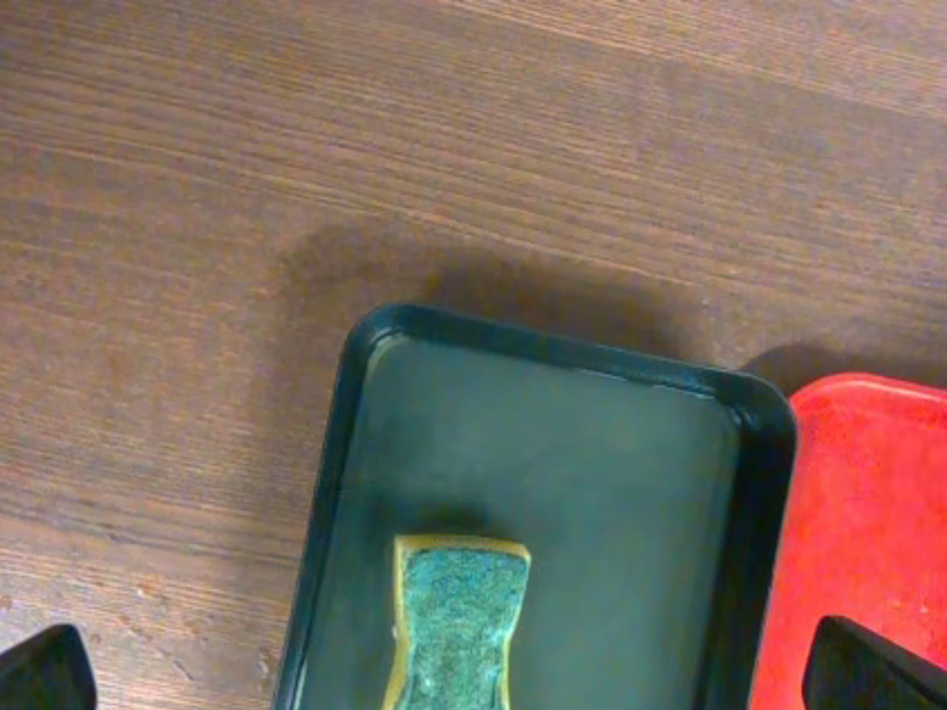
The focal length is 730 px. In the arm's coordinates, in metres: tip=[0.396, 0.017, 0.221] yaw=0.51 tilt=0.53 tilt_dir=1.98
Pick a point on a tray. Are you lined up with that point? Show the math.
Tray: at (578, 449)
Going straight down, the gripper lands at: (419, 519)
Gap right in the picture ~ 0.071 m
Gap up in the picture ~ 0.031 m
Picture right, in the arm's axes = (cos(yaw), sin(yaw)) = (cos(0.51), sin(0.51)) = (0.873, 0.488)
Picture up, in the arm's axes = (-sin(yaw), cos(yaw)) = (-0.488, 0.873)
Move = gap right * picture right + gap up * picture up = 0.071 * (0.873, 0.488) + 0.031 * (-0.488, 0.873) = (0.047, 0.062) m
Target = tip + move = (0.396, 0.017) + (0.047, 0.062) = (0.443, 0.079) m
Distance to move = sqrt(0.047**2 + 0.062**2) = 0.078 m
Lined up (within 0.02 m)? 0.078 >= 0.02, so no
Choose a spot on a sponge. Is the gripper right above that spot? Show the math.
Sponge: at (460, 574)
Going straight down, the gripper lands at: (419, 519)
Gap right in the picture ~ 0.016 m
Gap up in the picture ~ -0.020 m
Picture right, in the arm's axes = (cos(yaw), sin(yaw)) = (cos(0.51), sin(0.51)) = (0.873, 0.488)
Picture up, in the arm's axes = (-sin(yaw), cos(yaw)) = (-0.488, 0.873)
Move = gap right * picture right + gap up * picture up = 0.016 * (0.873, 0.488) + (-0.020) * (-0.488, 0.873) = (0.024, -0.010) m
Target = tip + move = (0.396, 0.017) + (0.024, -0.010) = (0.420, 0.007) m
Distance to move = sqrt(0.024**2 + (-0.010)**2) = 0.026 m
Lined up (within 0.02 m)? 0.026 >= 0.02, so no
